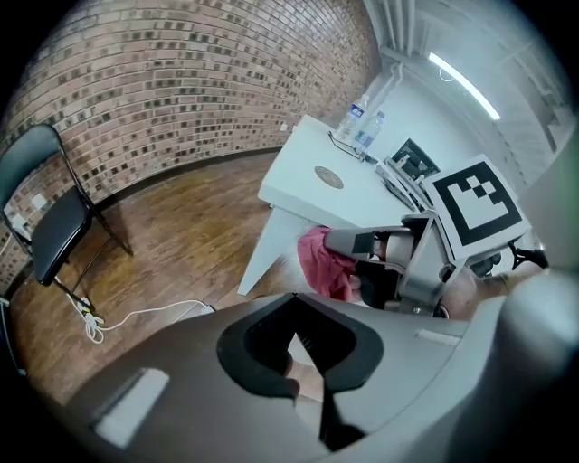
Query: distance the cloth @ (325,263) and pixel (229,247)
Write numbers in words.
Result: Eighty-three centimetres.
Query: distance pixel (254,183) and pixel (204,135)
Write numbers in words.
Result: Sixty-four centimetres.
Query: distance pixel (213,287) and pixel (354,191)
Write numbers in words.
Result: Eighty-two centimetres.
Query: distance pixel (404,179) and pixel (326,117)
Write numbers in words.
Result: One hundred eighty centimetres.
Query: Let me know the depth of the cloth @ (325,263). Write numbers in words.
Result: Sixteen centimetres.
Query: Let me know the depth of pixel (326,117). Write numbers in words.
Result: Two hundred seven centimetres.
Query: Which is closer to where the photo was taken from, pixel (213,287) or pixel (204,135)?
Result: Pixel (213,287).
